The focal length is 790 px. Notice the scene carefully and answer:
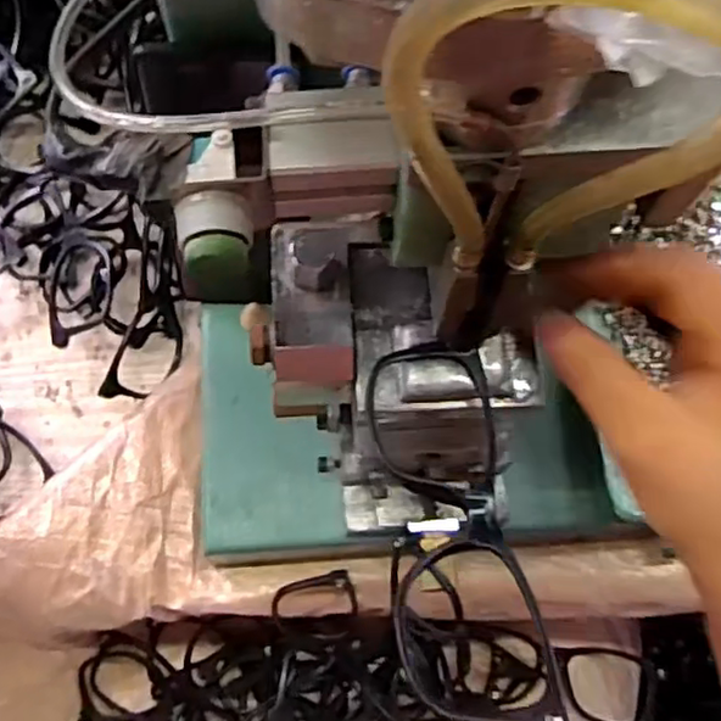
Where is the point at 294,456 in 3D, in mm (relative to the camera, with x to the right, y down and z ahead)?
(-37, 51, 426)

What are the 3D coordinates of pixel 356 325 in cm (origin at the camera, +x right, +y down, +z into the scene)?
(-0.2, -1.4, 31.5)

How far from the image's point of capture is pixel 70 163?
239mm

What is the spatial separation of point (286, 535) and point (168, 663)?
173 millimetres

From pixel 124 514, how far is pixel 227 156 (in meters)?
0.27

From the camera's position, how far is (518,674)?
1.799 ft

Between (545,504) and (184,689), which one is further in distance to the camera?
(184,689)

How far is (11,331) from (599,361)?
0.39 metres

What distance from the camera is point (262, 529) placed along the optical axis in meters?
0.42

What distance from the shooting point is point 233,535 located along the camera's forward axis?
1.402ft

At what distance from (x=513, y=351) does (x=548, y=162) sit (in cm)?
11.7

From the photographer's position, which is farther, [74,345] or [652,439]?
[74,345]

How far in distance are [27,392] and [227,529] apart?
167 millimetres

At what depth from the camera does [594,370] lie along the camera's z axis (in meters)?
0.28

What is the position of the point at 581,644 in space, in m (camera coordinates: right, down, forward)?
(0.151, 0.195, 0.560)

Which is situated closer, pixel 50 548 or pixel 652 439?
pixel 652 439

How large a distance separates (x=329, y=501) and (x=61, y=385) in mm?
199

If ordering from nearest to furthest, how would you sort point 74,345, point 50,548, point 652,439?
point 652,439 → point 50,548 → point 74,345

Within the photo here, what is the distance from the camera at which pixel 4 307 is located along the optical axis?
509 millimetres

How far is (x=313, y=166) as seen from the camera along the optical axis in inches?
9.11

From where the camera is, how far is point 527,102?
190 millimetres

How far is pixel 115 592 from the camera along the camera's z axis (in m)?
0.45

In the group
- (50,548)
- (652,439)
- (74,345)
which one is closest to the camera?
(652,439)
